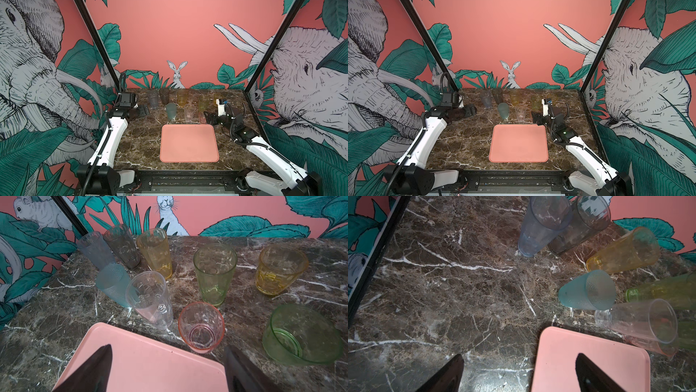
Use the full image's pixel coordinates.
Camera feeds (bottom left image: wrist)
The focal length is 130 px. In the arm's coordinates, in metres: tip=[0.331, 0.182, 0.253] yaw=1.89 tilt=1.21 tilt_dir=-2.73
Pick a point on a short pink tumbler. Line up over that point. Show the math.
Short pink tumbler: at (202, 327)
Going straight down, the gripper lands at: (193, 387)
Gap right in the picture ≈ 0.036 m
Gap up in the picture ≈ 0.106 m
Picture right, in the arm's axes = (cos(yaw), sin(yaw)) = (cos(1.89), sin(1.89)) = (-0.314, 0.949)
Picture up, in the arm's axes = (-sin(yaw), cos(yaw)) = (-0.949, -0.314)
Move = gap right * picture right + gap up * picture up = 0.036 * (-0.314, 0.949) + 0.106 * (-0.949, -0.314) = (-0.112, 0.001) m
New position = tip + move = (0.331, 0.182) + (-0.112, 0.001) = (0.219, 0.183) m
Distance to move = sqrt((-0.112)^2 + 0.001^2) = 0.112 m
Already lined up (within 0.02 m)? 0.112 >= 0.02, so no
